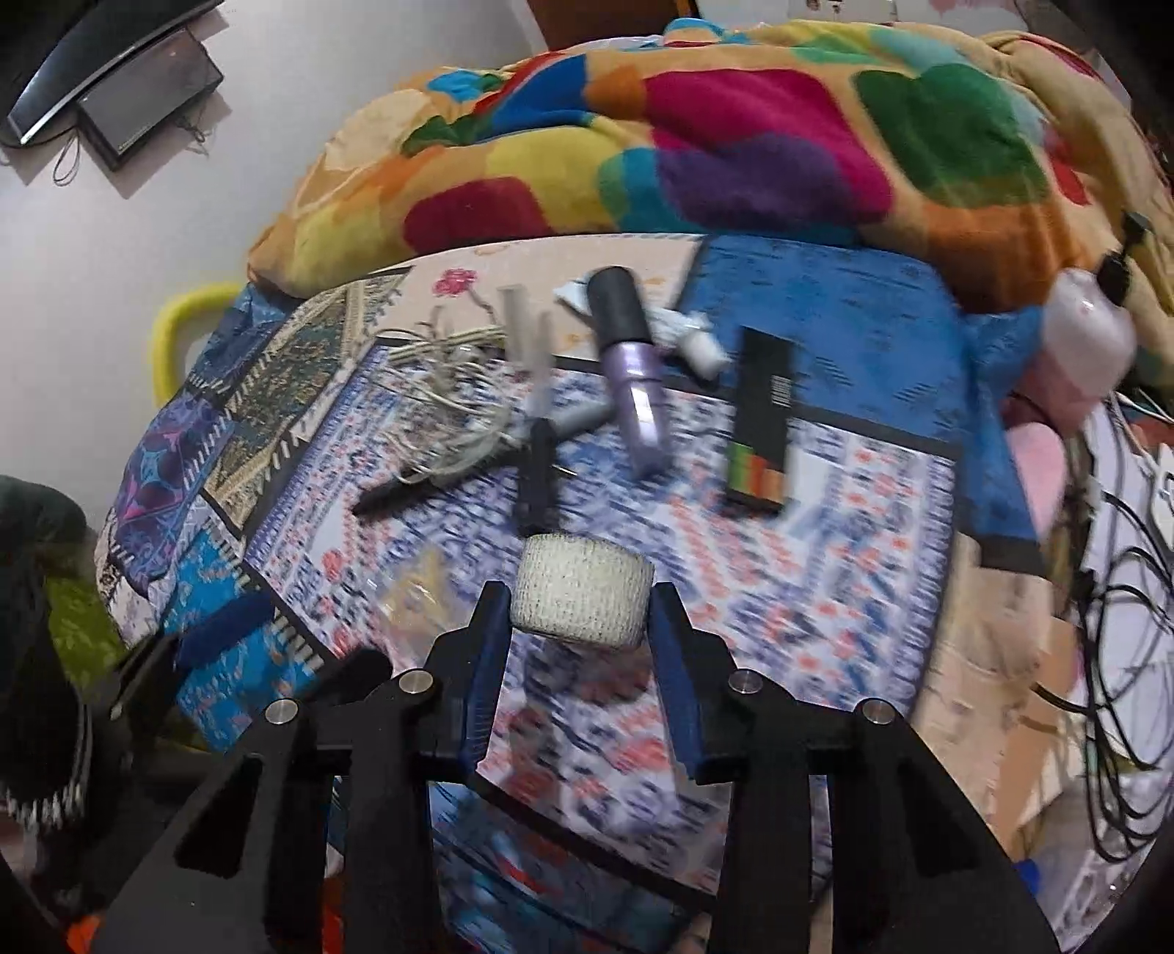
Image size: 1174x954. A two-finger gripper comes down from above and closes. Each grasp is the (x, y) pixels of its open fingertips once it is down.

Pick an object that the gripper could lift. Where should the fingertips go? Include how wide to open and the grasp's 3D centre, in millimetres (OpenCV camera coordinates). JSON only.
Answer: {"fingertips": [[580, 390], [690, 360]], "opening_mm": 46, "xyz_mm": [25, -45, 178]}

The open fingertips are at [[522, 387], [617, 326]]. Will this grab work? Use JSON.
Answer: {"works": false, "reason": "misses"}

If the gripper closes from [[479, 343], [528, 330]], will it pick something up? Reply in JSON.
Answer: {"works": false, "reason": "finger_hits_object"}

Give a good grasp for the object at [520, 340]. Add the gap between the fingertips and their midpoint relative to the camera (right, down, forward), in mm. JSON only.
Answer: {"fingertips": [[496, 343], [555, 336]], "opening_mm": 33, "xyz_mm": [-23, -70, 209]}

